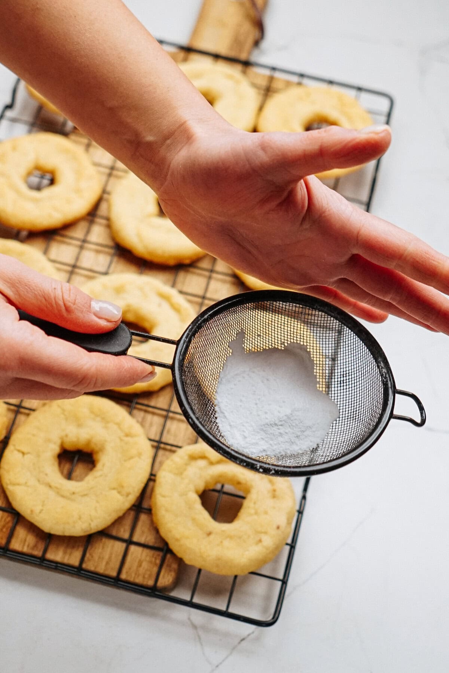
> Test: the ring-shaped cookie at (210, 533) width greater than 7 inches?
No.
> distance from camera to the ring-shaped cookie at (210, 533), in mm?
469 millimeters.
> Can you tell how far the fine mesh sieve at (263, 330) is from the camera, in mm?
465 millimeters.
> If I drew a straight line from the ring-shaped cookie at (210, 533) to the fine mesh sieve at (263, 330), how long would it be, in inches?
4.4 inches.
